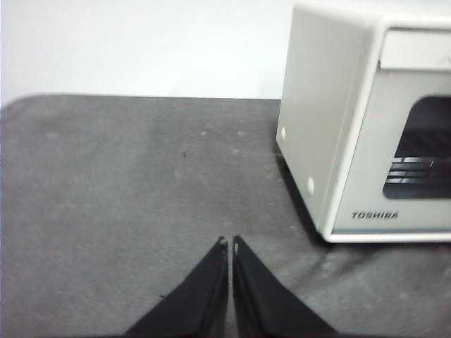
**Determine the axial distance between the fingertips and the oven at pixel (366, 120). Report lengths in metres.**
0.121 metres

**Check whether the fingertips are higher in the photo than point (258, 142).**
no

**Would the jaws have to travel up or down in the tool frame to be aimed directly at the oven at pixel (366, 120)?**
up

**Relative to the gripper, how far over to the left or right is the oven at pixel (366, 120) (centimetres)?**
9.6 centimetres right

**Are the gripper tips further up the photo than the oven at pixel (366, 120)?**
no

